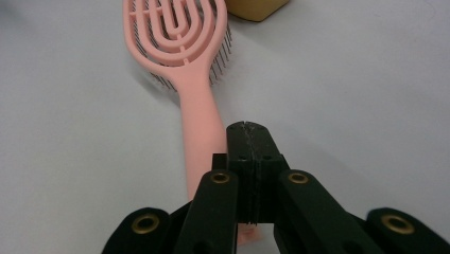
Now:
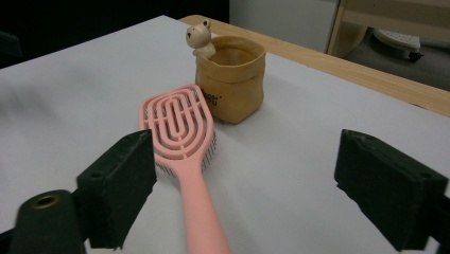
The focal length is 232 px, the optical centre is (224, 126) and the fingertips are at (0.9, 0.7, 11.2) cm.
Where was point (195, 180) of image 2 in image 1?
[200, 92]
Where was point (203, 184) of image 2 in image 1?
[212, 97]
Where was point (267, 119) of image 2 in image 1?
[304, 13]
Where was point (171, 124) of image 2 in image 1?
[167, 16]
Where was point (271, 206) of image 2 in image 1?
[304, 128]
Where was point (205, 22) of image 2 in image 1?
out of view
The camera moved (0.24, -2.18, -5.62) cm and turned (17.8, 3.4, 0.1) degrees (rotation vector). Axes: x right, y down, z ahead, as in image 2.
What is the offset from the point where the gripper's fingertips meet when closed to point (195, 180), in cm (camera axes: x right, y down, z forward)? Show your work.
In image 1: (200, 92)
Lens distortion: small
Corrected for the turn = (200, 92) rotated by (-17.8, -3.4, -0.1) degrees = (186, 165)
Disparity in y = 165 − 180 = -15 px
Pixels from centre = 165 − 126 = 39 px
Depth = (focal length × move down − pixels from centre × move ahead) ÷ disparity = (232 × (-2.18) − 39 × (-5.62)) ÷ (-15) = (-505.76 − (-219.18)) ÷ (-15) = -286.58 ÷ (-15) = 19.1 cm
Right of the camera = (x − centre x) × depth ÷ focal length = (195 − 224) × 19.1 ÷ 232 = -2.4 cm
Down from the camera = (y − centre y) × depth ÷ focal length = (180 − 126) × 19.1 ÷ 232 = 4.4 cm
From the fingertips = (right, down, depth) − fingertips = (-2.4, 4.4, 19.1) − (0.9, 0.7, 11.2) = (-3.3, 3.7, 7.9) cm
Would the fingertips close on that exact spot? no
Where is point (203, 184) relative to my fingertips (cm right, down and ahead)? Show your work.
In image 1: (212, 97)
Lens distortion: small
Corrected for the turn = (212, 97) rotated by (-17.8, -3.4, -0.1) degrees = (198, 170)
Disparity in y = 170 − 184 = -14 px
Pixels from centre = 170 − 126 = 44 px
Depth = (focal length × move down − pixels from centre × move ahead) ÷ disparity = (232 × (-2.18) − 44 × (-5.62)) ÷ (-14) = (-505.76 − (-247.28)) ÷ (-14) = -258.48 ÷ (-14) = 18.5 cm
Right of the camera = (x − centre x) × depth ÷ focal length = (203 − 224) × 18.5 ÷ 232 = -1.7 cm
Down from the camera = (y − centre y) × depth ÷ focal length = (184 − 126) × 18.5 ÷ 232 = 4.6 cm
From the fingertips = (right, down, depth) − fingertips = (-1.7, 4.6, 18.5) − (0.9, 0.7, 11.2) = (-2.6, 3.9, 7.3) cm
Would the fingertips close on that exact spot? no
